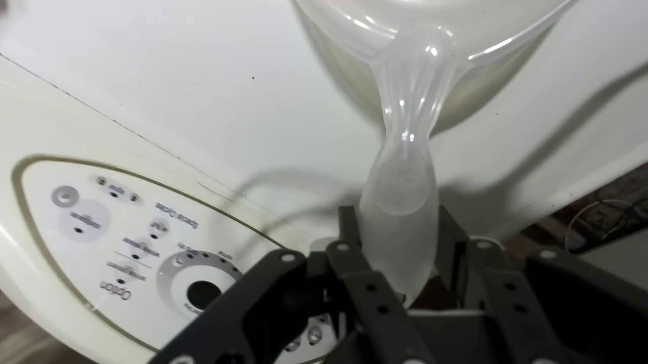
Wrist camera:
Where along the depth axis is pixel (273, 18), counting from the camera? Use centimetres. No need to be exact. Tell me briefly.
Around 26 cm.

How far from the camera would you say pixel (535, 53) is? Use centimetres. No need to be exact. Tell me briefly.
Somewhere near 27 cm.

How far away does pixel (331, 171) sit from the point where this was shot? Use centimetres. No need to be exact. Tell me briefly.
Approximately 34 cm.

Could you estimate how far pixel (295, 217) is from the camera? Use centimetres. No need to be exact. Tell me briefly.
Around 38 cm.

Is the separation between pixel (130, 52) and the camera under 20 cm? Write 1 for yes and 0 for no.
0

